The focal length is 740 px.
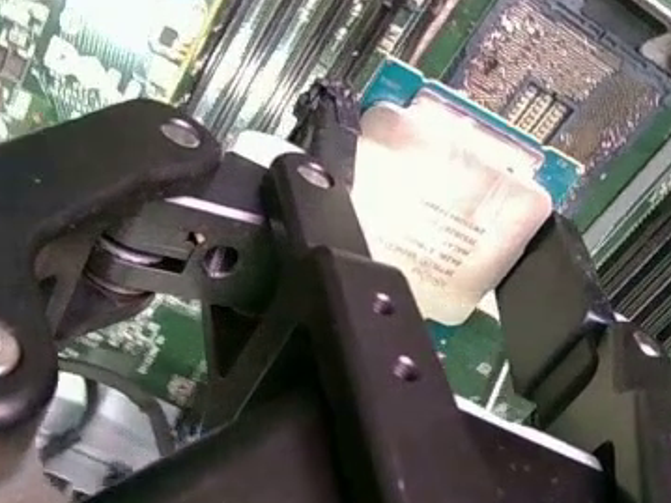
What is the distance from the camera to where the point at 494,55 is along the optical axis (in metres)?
0.179

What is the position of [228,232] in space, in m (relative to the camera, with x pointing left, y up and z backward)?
(0.015, 0.003, -0.108)

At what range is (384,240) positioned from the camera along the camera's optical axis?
153 mm

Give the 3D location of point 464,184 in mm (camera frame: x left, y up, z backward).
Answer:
(-26, 14, -147)

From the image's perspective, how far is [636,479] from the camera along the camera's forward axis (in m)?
0.085

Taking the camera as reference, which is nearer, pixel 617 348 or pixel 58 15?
pixel 617 348

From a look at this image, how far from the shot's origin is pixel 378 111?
5.60 inches

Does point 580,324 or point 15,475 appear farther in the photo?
point 580,324

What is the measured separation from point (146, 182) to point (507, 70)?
11.2cm

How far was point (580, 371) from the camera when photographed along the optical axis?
0.121 metres

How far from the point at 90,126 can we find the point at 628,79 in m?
0.135

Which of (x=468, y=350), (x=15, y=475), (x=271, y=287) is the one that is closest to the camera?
(x=15, y=475)

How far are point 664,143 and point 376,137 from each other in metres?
0.091

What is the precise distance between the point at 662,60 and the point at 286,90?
0.309 ft

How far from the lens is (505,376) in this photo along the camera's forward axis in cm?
23.6

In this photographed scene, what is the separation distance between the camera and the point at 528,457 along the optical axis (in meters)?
0.088

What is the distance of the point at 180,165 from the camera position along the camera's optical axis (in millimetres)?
103

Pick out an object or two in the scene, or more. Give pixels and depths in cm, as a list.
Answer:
- cpu [453,221]: 15.1 cm
- open socket [585,81]: 18.0 cm
